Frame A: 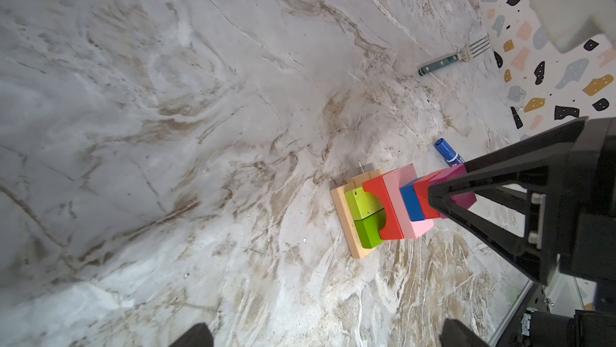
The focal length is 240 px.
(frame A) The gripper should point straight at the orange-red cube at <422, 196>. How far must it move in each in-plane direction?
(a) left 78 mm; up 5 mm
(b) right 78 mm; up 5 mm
b

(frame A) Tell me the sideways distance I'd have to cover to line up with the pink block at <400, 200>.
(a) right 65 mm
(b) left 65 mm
a

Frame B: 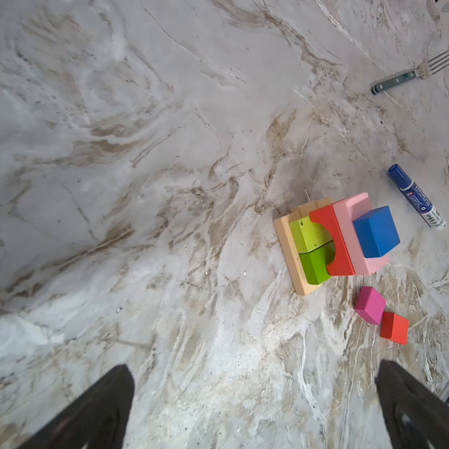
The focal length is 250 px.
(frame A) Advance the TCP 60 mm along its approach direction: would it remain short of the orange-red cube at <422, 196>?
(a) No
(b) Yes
b

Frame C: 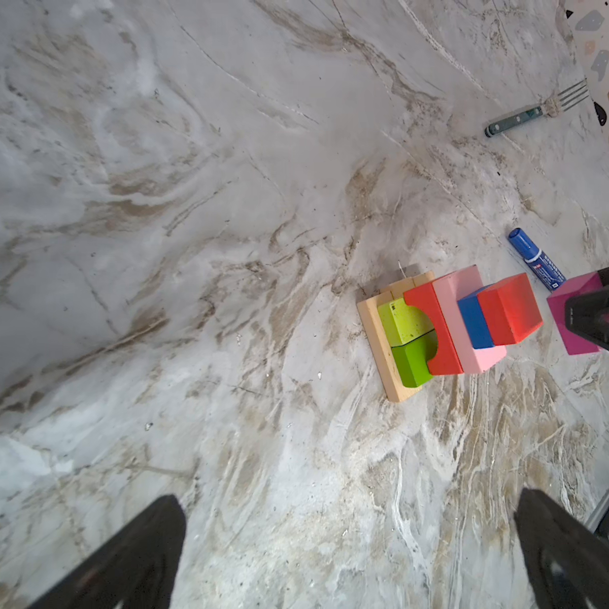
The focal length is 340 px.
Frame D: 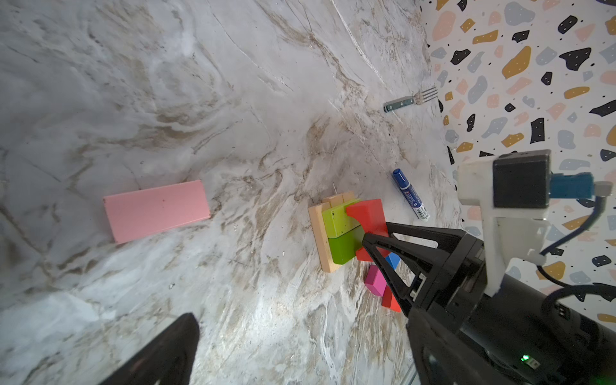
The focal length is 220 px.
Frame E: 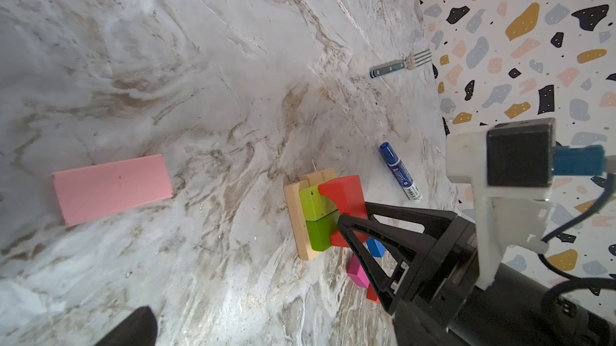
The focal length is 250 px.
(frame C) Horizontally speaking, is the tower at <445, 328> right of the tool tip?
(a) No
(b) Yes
b

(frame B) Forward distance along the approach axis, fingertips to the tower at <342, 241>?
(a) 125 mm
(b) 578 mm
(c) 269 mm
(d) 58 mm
a

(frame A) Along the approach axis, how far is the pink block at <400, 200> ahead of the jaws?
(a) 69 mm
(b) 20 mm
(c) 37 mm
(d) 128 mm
d

